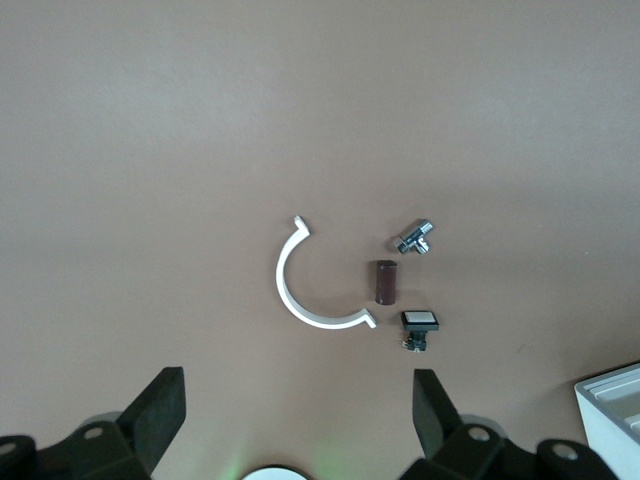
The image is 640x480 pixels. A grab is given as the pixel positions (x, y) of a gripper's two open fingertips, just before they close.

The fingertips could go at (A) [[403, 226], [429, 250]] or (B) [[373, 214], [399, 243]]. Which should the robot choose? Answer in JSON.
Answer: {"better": "A", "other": "finger_hits_object"}

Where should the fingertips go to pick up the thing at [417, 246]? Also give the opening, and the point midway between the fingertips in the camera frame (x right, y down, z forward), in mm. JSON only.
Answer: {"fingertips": [[404, 225], [428, 253]], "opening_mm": 57, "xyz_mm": [135, -7, 560]}

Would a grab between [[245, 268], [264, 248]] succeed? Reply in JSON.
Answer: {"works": false, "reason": "misses"}

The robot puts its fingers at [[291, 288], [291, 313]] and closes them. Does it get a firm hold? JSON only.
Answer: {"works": false, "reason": "finger_hits_object"}

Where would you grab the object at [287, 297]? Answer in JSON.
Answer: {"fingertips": [[283, 306], [300, 295]]}

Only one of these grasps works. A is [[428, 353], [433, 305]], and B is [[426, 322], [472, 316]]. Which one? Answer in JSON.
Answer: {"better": "A", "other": "finger_hits_object"}

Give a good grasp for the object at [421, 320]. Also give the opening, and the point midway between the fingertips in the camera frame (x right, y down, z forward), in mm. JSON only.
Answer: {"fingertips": [[398, 331], [444, 324]], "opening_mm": 71, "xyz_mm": [150, 128, 593]}

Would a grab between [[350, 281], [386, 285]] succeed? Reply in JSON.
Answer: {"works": false, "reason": "finger_hits_object"}

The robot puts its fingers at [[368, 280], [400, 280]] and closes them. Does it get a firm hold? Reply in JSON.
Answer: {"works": true}

